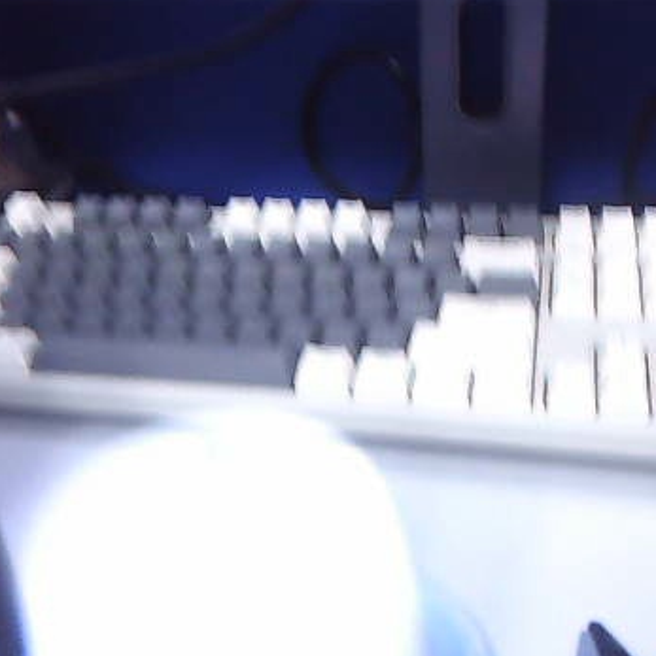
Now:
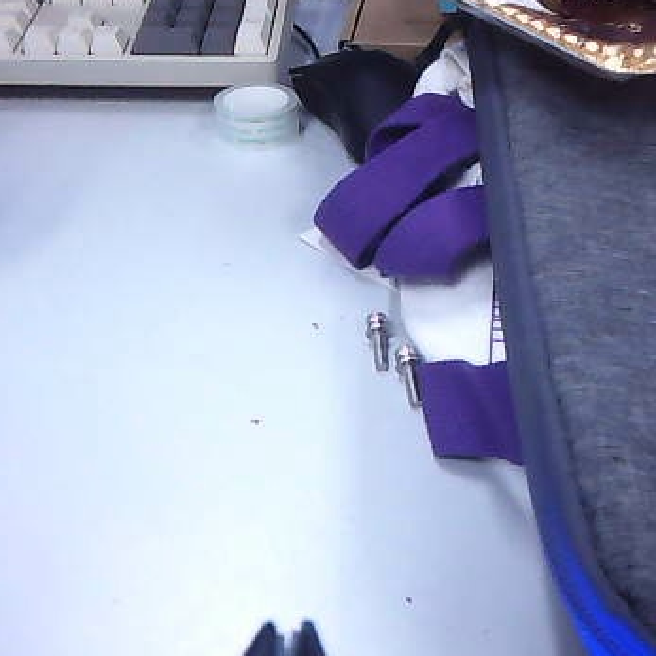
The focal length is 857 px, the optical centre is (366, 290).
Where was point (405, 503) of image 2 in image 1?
out of view
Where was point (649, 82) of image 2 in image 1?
out of view
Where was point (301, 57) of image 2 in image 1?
out of view
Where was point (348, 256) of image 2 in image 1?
out of view
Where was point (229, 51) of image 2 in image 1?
out of view
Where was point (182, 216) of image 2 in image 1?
out of view
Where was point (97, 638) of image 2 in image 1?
out of view
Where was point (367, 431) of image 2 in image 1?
out of view
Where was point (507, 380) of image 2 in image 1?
out of view
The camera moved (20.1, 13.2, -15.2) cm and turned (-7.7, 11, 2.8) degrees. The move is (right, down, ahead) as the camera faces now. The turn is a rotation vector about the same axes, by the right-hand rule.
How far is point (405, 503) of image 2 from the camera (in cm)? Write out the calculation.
Match in image 1: out of view, so can't triangulate
Estimated depth: about 26.7 cm
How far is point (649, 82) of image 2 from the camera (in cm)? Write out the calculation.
Match in image 1: out of view, so can't triangulate
Estimated depth: about 33.3 cm
